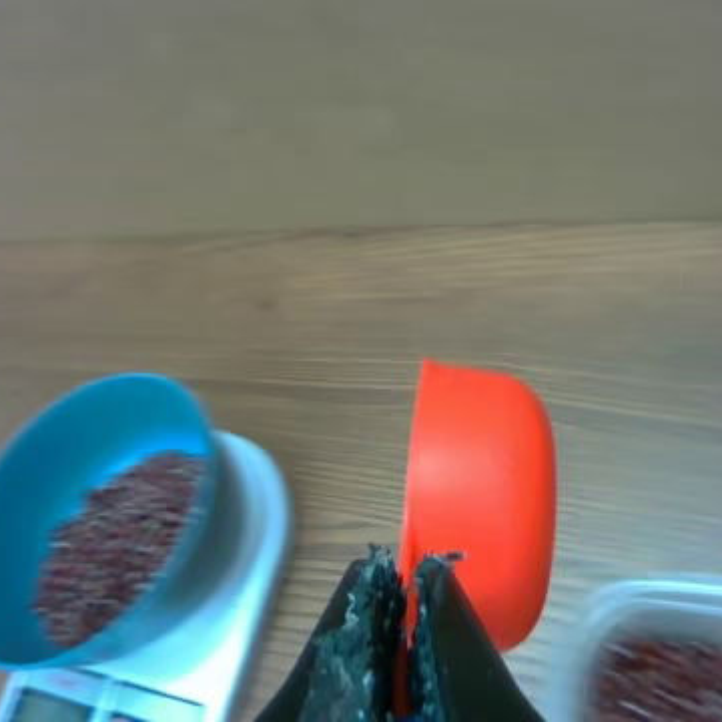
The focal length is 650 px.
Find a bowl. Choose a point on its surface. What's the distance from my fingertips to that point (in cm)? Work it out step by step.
Where the fingertips would meet: pixel (416, 596), depth: about 9.5 cm
Bowl: pixel (131, 414), depth: about 41.7 cm
Forward = object depth - fingertip depth = 41.7 - 9.5 = 32.2 cm
Right of the fingertips: about -18.4 cm
Down from the fingertips: about 0.1 cm
Straight-line distance = sqrt(forward^2 + right^2 + down^2) = sqrt(32.2^2 + (-18.4)^2 + 0.1^2) = 37.1 cm
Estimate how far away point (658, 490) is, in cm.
36.3
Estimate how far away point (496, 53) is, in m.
0.39
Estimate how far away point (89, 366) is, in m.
0.59
